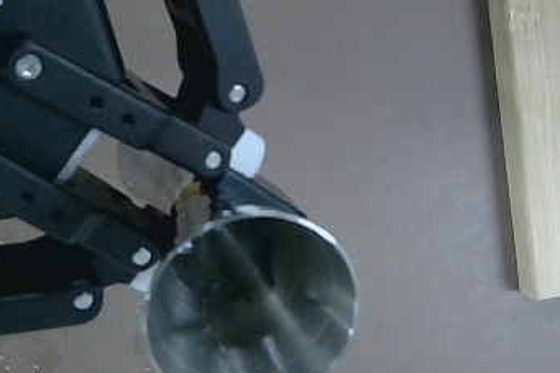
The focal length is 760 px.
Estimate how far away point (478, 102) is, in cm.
40.1
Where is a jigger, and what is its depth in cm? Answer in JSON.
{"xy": [252, 306], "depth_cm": 19.3}
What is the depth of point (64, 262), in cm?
20.5
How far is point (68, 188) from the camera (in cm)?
18.6
